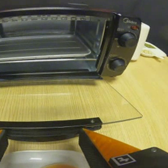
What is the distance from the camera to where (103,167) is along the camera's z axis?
3.50 inches

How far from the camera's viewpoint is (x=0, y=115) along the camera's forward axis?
0.744 feet

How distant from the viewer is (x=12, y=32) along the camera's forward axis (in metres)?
0.388

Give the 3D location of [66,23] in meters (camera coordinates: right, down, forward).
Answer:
(-0.043, -0.220, 0.414)

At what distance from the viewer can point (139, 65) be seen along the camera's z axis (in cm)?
49.1

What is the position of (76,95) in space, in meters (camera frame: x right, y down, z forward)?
(-0.016, 0.029, 0.310)

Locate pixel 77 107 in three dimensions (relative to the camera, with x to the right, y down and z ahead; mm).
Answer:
(-11, 53, 285)

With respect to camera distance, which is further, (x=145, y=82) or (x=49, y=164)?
(x=145, y=82)

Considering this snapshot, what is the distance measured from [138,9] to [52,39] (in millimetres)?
710

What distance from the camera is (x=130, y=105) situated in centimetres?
31.8

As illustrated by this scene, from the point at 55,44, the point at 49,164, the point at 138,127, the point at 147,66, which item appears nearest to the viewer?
the point at 49,164

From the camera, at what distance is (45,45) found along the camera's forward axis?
13.42 inches

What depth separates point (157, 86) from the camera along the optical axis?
0.406 m

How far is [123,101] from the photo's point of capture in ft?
1.062

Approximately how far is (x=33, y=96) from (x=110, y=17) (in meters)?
0.239

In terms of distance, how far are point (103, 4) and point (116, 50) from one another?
60.8cm

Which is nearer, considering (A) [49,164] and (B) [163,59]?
(A) [49,164]

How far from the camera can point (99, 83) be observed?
1.187 feet

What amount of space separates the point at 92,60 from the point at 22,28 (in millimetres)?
263

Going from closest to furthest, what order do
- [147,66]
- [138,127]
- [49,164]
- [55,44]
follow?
[49,164], [138,127], [55,44], [147,66]

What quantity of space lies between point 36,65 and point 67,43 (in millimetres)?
120

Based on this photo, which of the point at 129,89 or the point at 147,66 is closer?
the point at 129,89

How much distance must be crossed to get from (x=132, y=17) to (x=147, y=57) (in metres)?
0.393
